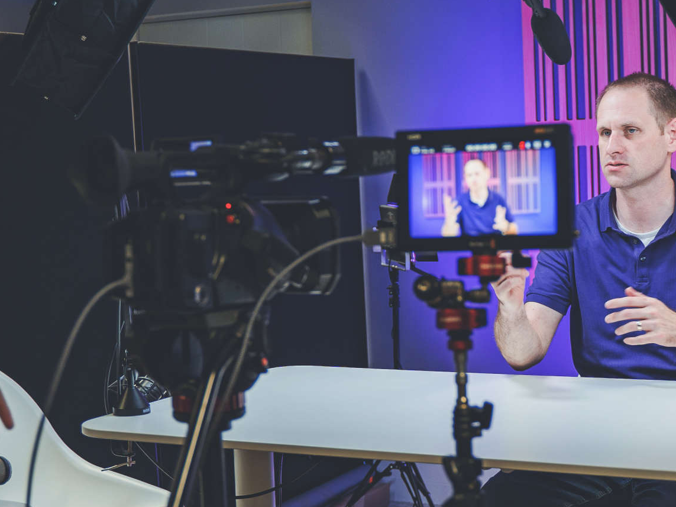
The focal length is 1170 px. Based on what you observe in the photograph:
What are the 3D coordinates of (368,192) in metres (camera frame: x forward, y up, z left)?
(5.07, 0.27, -0.13)

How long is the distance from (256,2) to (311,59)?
681mm

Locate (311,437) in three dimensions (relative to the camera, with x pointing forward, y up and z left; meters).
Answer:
(2.18, -0.34, 0.05)

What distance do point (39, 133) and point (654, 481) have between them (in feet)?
6.29

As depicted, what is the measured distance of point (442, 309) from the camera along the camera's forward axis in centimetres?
135

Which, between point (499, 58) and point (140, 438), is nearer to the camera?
point (140, 438)

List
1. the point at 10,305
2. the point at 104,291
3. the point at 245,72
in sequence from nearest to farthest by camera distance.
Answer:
1. the point at 104,291
2. the point at 10,305
3. the point at 245,72

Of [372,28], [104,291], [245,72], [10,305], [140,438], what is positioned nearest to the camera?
[104,291]

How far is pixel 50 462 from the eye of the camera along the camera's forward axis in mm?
2463

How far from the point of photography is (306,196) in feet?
15.2

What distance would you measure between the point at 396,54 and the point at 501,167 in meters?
3.37

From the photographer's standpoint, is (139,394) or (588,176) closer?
(139,394)

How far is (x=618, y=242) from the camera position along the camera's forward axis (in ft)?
9.75

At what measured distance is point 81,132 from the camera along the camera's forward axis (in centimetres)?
342

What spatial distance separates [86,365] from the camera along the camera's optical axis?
3.46m

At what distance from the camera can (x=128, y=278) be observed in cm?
130

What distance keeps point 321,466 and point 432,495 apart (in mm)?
505

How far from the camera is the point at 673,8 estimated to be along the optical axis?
2.26 metres

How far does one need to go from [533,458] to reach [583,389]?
607 mm

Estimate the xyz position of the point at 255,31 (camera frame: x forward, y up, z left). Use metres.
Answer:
(5.24, 1.01, 0.37)

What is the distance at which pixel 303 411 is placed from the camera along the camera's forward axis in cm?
241

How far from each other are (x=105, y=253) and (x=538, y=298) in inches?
73.3

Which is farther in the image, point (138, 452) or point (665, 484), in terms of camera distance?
point (138, 452)
